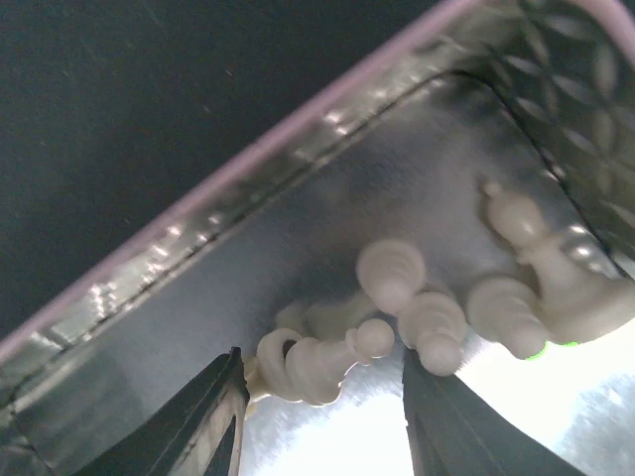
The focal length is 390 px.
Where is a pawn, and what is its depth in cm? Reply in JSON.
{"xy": [318, 366], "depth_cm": 9.4}
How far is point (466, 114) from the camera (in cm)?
9.2
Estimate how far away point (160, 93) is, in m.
0.105
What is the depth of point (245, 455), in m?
0.113
